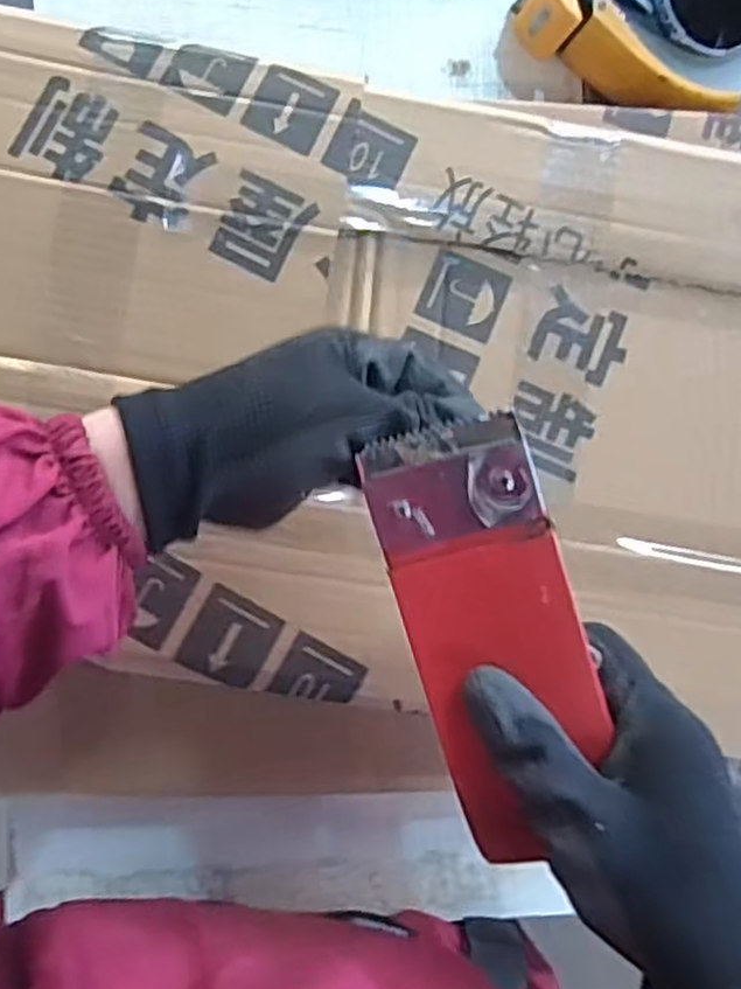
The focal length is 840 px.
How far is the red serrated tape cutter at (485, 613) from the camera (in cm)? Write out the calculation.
Opposite edges: (412, 434), (541, 863)
Real size across the view ≈ 15.9 cm
Apparent size = √((541 − 412)² + (863 − 434)²) = 448 px
Depth = focal length × real size / apparent size = 840 × 15.9 / 448 = 29.8 cm
